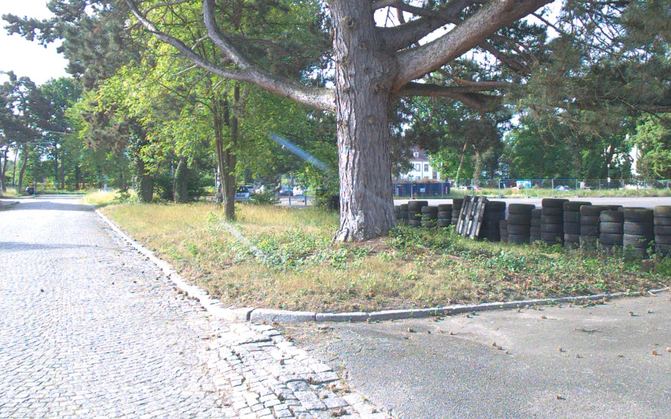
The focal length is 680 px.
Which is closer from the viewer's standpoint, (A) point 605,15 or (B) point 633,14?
(B) point 633,14

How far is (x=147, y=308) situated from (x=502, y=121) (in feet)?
35.9

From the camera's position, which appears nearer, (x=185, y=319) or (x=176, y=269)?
(x=185, y=319)

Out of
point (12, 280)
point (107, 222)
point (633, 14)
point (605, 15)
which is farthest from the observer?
point (107, 222)

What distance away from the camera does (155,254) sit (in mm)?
15048

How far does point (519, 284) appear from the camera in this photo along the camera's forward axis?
29.5 feet

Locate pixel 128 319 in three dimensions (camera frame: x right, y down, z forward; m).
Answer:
(-2.40, 1.22, 8.01)

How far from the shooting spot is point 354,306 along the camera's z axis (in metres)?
7.88

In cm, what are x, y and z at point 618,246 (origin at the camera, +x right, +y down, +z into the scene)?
(485, 60, 1162)

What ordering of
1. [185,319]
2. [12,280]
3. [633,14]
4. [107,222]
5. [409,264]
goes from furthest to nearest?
[107,222]
[12,280]
[409,264]
[185,319]
[633,14]

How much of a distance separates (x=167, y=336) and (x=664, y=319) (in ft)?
17.7

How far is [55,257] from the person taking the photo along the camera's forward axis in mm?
14937

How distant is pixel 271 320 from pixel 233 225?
11904mm

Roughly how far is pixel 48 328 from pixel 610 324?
6.06 metres

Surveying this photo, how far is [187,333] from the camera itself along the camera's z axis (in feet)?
23.9

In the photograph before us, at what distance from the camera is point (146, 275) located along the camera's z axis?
1230 cm

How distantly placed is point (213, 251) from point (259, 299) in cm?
546

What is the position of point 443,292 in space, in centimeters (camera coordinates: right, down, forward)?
(135, 99, 852)

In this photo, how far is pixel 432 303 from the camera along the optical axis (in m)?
8.21

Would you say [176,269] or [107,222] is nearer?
[176,269]

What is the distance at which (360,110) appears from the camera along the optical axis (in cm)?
1153

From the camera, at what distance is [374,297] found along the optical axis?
829cm

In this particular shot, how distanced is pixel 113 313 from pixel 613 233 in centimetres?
1016
